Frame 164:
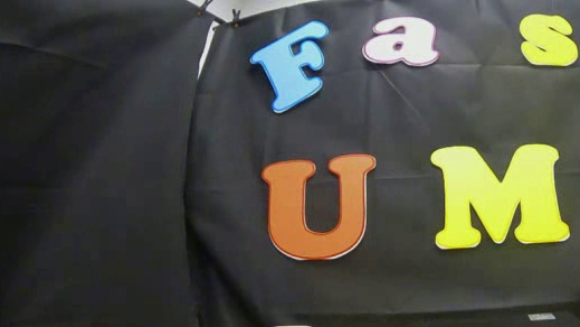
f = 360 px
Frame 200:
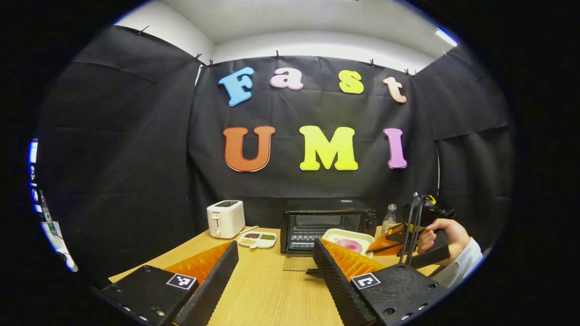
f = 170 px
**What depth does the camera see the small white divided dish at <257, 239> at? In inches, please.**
23.7 inches

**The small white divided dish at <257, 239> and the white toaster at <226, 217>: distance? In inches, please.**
6.5 inches

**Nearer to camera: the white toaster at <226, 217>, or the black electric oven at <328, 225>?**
the white toaster

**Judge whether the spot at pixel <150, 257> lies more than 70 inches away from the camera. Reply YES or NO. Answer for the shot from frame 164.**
NO

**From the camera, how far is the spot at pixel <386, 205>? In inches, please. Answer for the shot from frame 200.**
32.2 inches

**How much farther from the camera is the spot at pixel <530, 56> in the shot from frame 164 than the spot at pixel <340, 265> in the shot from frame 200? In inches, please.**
28.9 inches

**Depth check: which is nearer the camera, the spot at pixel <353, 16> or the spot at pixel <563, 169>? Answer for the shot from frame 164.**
the spot at pixel <563, 169>

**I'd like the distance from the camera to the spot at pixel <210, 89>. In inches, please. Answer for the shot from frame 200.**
36.5 inches

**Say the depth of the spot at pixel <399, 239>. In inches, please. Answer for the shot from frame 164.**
32.5 inches

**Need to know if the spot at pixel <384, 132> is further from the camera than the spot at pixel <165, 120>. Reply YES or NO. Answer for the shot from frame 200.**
YES

